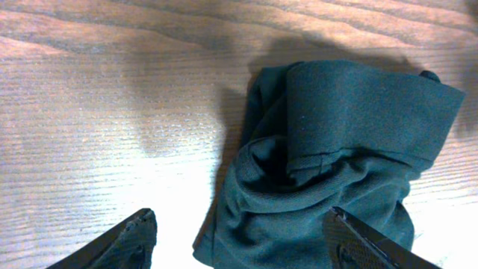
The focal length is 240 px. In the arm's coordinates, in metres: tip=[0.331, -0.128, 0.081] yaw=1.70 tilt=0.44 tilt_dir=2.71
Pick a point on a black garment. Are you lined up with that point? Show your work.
Black garment: at (349, 122)
Where the gripper would land: (209, 169)
Error right in the image ≈ 0.085 m
Error up in the image ≈ 0.037 m
Image right, in the arm's axes = (cos(yaw), sin(yaw)) = (cos(1.70), sin(1.70)) = (-0.129, 0.992)
Image up, in the arm's axes = (-sin(yaw), cos(yaw)) = (-0.992, -0.129)
Move = error right · image right + error up · image up = 0.085 · (-0.129, 0.992) + 0.037 · (-0.992, -0.129) = (-0.048, 0.080) m
New position = tip + move = (0.331, -0.128) + (-0.048, 0.080) = (0.283, -0.048) m
Length of the move = √((-0.048)² + 0.080²) = 0.093 m
Lined up (within 0.02 m)? 0.093 ≥ 0.02, so no
